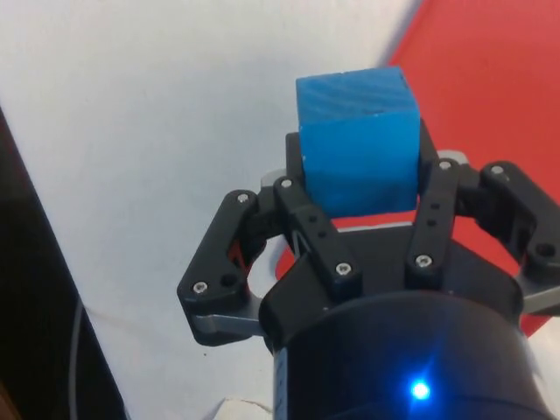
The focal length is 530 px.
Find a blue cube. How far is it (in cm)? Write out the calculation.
Location: (341, 161)
Edge pixels: (301, 148), (418, 137)
Size in the image = sqrt((418 - 301)^2 + (148 - 137)^2) = 118 px
True size: about 4.1 cm
Distance from the camera = focal length * true size / size in the image = 530 * 4.1 / 118 = 18.4 cm
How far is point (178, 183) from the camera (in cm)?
45.5
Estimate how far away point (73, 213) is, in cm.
48.8
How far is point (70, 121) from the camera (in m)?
0.426
